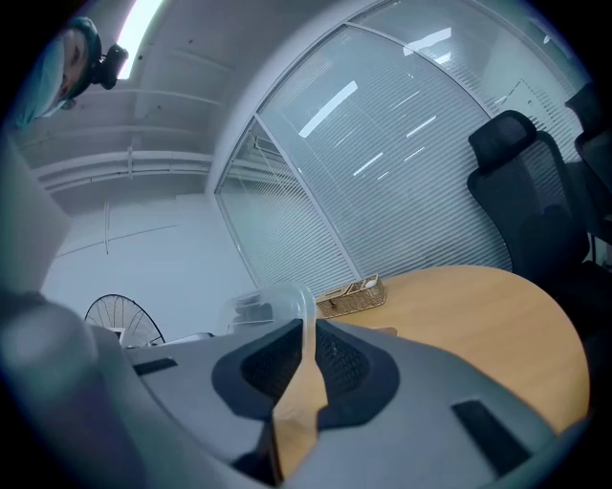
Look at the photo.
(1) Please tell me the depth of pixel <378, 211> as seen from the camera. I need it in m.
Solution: ~0.725 meters
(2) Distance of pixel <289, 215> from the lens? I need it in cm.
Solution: ~107.2 centimeters
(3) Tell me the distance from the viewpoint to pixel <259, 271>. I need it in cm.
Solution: ~146.2 centimeters
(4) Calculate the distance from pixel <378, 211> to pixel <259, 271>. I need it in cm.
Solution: ~123.8 centimeters
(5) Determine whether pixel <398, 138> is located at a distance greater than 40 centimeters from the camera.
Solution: Yes
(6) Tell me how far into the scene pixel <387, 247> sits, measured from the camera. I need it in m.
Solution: ~0.736 meters
